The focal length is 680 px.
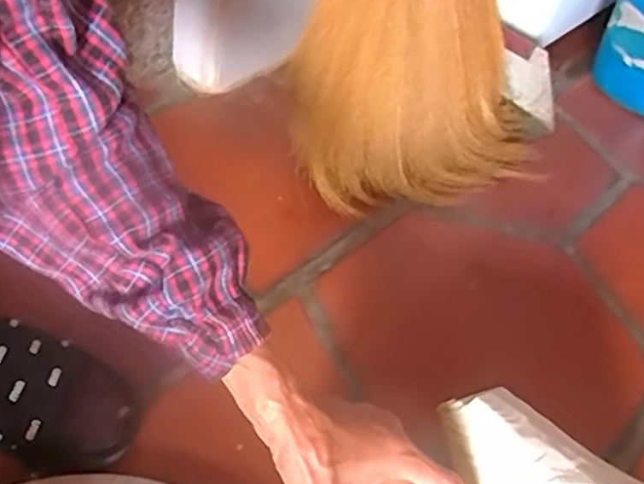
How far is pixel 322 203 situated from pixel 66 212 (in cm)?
35.6

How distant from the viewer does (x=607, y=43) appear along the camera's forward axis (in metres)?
0.89

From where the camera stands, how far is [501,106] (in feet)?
2.71

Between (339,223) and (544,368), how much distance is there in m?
0.22

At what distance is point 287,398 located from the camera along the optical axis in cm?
36.0

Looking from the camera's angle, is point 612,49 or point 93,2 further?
point 612,49

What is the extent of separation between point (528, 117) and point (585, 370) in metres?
0.35

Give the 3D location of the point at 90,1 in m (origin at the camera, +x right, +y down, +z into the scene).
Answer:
(-0.113, -0.115, 0.326)

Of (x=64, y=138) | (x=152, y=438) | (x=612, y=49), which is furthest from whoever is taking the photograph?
(x=612, y=49)

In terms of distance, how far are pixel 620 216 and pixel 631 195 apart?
0.03m

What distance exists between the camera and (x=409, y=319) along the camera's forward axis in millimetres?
618

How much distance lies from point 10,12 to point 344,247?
16.42 inches

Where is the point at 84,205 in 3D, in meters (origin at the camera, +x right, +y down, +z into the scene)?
(-0.121, -0.018, 0.334)

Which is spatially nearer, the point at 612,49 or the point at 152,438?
the point at 152,438

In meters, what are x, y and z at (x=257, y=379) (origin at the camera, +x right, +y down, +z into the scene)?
(-0.036, 0.074, 0.359)

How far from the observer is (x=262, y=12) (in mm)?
718

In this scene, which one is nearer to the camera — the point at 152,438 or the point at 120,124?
the point at 120,124

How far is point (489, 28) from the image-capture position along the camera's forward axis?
74.6 cm

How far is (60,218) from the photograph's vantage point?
33.4 centimetres

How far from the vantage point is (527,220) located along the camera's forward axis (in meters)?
0.72

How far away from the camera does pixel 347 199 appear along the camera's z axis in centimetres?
67.6

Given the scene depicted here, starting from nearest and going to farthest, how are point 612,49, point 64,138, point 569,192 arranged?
point 64,138
point 569,192
point 612,49
